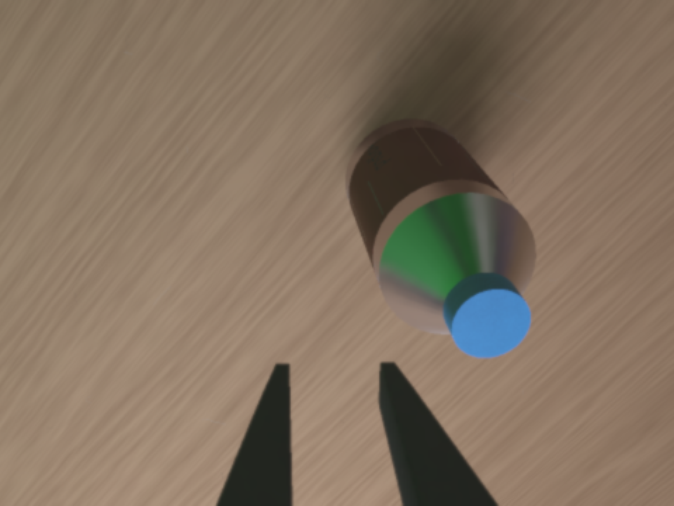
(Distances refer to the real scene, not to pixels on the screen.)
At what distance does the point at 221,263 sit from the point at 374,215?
12.1 cm

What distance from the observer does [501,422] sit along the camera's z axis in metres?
0.497

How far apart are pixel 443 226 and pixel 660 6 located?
19.1 centimetres

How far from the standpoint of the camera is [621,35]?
15.25 inches

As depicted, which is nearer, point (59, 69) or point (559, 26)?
point (59, 69)

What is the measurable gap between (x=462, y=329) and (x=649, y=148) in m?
0.211

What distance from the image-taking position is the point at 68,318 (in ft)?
1.379

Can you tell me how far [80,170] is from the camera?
1.253 ft

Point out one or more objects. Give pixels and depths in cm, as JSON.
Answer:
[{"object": "bottle", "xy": [441, 236], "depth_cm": 29.3}]

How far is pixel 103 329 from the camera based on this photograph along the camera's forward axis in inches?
16.79

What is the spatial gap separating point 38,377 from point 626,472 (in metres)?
0.406

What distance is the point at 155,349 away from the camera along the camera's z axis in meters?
0.437

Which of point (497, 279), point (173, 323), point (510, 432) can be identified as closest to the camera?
point (497, 279)

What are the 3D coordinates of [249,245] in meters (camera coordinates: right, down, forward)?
(-0.050, -0.004, 0.414)

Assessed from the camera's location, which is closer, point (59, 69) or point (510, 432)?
point (59, 69)

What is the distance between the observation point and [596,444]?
0.517 meters

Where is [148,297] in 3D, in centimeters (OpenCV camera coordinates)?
(-10.9, 2.6, 42.1)

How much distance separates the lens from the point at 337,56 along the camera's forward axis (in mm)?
373
